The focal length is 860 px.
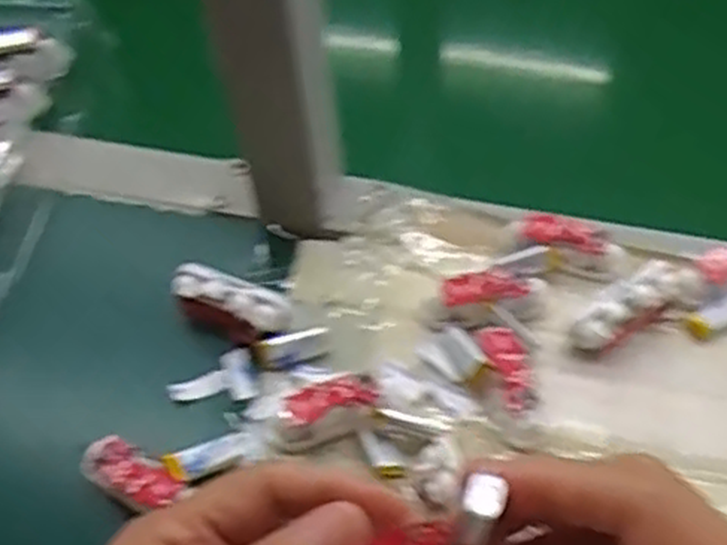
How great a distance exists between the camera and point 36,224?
18.87 inches

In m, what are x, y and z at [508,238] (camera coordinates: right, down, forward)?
(0.075, -0.018, 0.447)

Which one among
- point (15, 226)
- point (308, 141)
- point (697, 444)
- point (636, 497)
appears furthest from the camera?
point (15, 226)

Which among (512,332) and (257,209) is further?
(257,209)

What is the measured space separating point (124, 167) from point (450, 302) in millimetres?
210

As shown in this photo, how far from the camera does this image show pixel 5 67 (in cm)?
53.9

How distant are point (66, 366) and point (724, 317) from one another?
333 mm

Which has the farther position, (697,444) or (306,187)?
(306,187)

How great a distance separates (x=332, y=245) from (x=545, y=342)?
0.419 feet

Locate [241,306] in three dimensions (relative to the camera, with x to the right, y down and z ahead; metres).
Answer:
(-0.060, 0.017, 0.423)

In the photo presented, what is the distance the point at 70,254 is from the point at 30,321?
4.4 centimetres

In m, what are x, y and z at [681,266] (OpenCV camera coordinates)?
(0.157, -0.003, 0.422)

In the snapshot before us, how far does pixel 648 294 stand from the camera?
40.8cm

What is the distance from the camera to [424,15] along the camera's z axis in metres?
0.83

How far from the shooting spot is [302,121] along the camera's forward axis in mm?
418

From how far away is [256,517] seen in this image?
0.26 m

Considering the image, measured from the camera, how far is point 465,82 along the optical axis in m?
0.89

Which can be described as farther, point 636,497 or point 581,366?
point 581,366

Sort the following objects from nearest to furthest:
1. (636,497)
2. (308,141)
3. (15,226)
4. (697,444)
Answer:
(636,497) → (697,444) → (308,141) → (15,226)

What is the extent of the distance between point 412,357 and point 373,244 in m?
0.08

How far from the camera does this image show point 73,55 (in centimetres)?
54.5

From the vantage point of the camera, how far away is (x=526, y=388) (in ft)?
1.25

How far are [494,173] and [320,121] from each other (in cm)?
55.8
